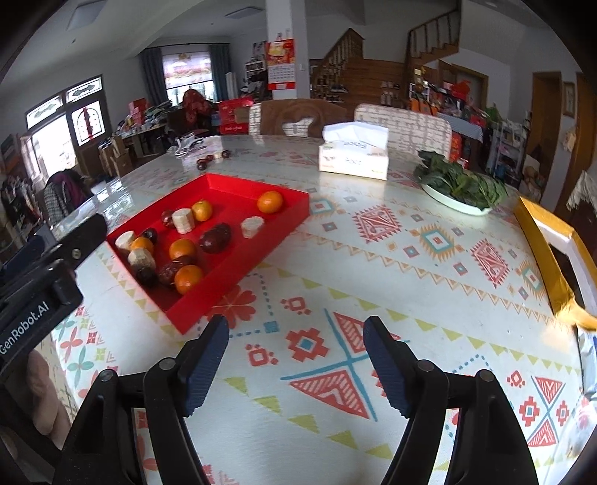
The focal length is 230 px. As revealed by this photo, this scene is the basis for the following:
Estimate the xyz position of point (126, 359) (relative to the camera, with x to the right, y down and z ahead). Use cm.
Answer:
(-16.9, 10.3, 16.7)

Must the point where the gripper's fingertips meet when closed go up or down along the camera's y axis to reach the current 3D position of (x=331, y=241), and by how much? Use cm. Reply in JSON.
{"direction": "up", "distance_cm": 5.6}

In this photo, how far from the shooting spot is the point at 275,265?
258 mm

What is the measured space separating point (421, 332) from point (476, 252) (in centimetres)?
17.8

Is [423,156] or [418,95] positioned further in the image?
[418,95]

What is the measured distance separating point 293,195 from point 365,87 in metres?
3.95

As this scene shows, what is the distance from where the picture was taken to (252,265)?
0.833 feet

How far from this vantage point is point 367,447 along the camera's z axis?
4.51 inches

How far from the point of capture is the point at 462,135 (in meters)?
1.95

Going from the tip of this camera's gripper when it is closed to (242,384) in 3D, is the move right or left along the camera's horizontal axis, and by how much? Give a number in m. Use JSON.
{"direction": "left", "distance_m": 0.043}

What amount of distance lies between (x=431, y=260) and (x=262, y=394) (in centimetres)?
23.8

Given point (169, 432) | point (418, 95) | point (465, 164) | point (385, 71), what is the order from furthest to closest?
point (385, 71)
point (465, 164)
point (418, 95)
point (169, 432)

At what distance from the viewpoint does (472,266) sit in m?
0.23

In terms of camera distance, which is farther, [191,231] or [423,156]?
[423,156]

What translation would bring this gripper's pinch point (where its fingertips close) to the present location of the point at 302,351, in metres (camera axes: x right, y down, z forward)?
(0.006, 0.042, 0.051)

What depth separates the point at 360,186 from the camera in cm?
40.1

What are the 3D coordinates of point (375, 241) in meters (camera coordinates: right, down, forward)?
(0.103, -0.021, 0.281)

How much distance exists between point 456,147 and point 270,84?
218.1 centimetres

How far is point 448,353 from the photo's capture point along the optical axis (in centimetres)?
15.9

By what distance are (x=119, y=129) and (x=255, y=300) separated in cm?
540.8

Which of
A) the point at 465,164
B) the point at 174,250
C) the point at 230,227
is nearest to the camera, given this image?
the point at 174,250

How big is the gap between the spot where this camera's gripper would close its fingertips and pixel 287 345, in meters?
0.07

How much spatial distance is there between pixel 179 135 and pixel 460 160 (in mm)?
3909

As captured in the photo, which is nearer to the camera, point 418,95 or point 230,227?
point 230,227

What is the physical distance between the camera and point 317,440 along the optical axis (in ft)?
0.40

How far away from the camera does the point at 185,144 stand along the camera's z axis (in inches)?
30.07

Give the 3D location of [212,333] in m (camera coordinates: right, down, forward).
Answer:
(-0.035, 0.033, 0.090)
